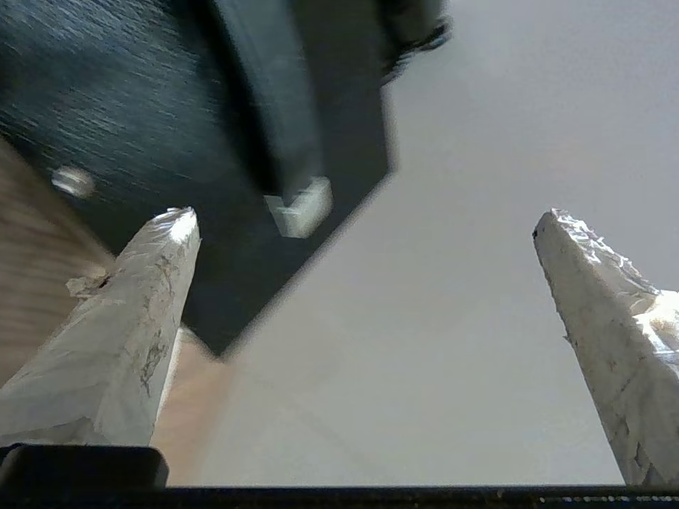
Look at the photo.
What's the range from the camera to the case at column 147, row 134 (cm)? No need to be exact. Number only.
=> 17
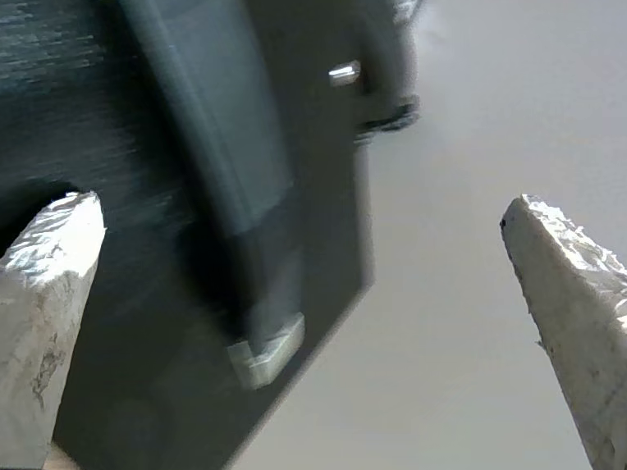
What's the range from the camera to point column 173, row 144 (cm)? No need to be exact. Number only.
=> 13
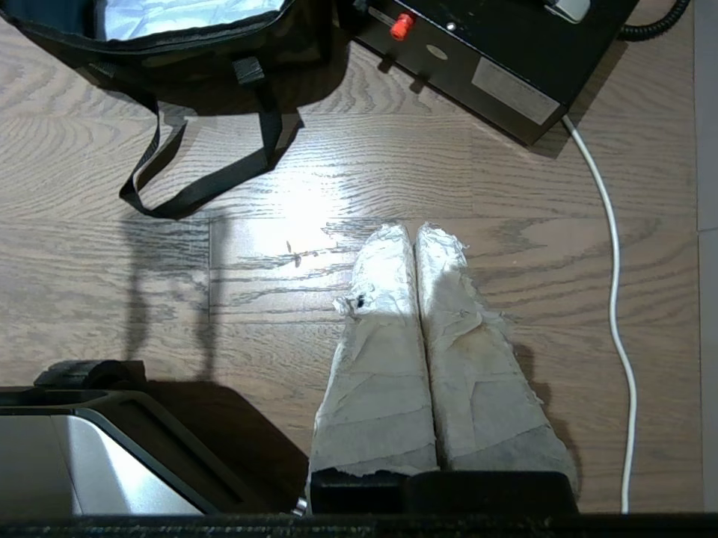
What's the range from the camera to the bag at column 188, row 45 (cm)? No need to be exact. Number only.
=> 46
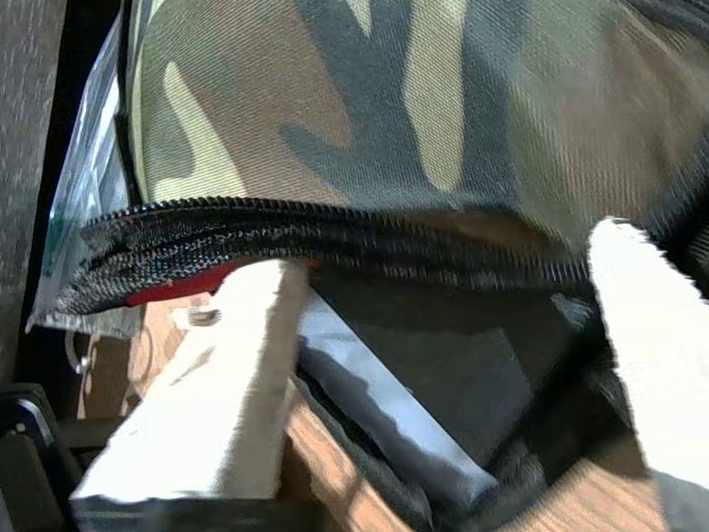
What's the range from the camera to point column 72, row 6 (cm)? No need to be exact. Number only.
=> 68
